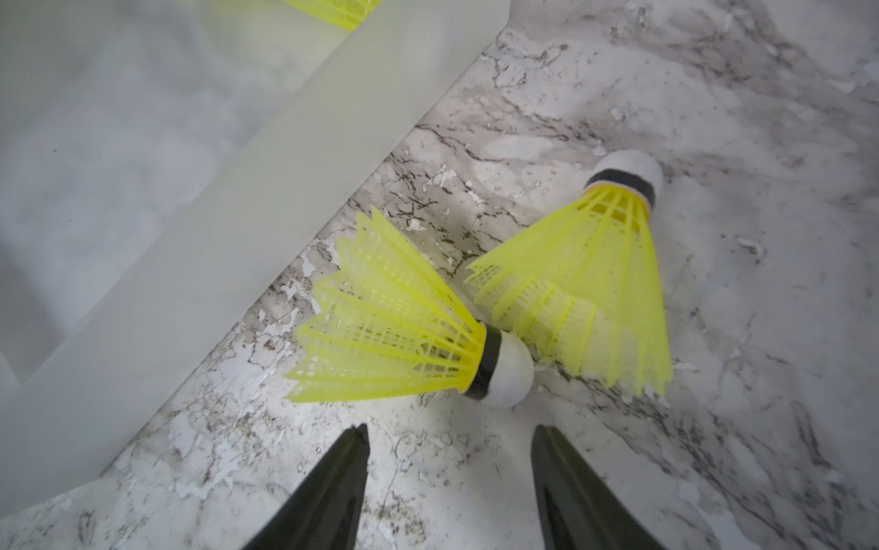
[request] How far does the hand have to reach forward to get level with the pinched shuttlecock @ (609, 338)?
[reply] 38 mm more.
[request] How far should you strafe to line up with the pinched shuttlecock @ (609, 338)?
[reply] Something like 66 mm right.
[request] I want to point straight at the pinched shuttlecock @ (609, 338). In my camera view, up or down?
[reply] Camera frame says up.
